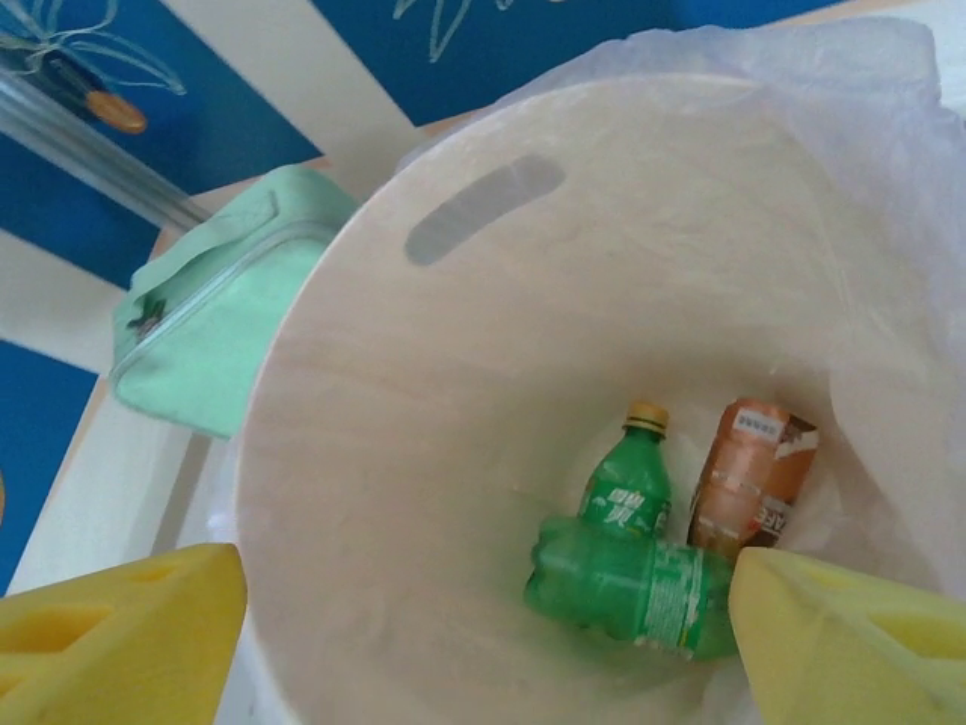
How far does the yellow-capped green bottle near (627,490) sit from the gripper fingertips?
[A] 572 millimetres
[B] 183 millimetres
[C] 324 millimetres
[D] 103 millimetres
C
Where's the orange-labelled bottle near (747,476) relative to the claw, left or right?
[A] left
[B] right
B
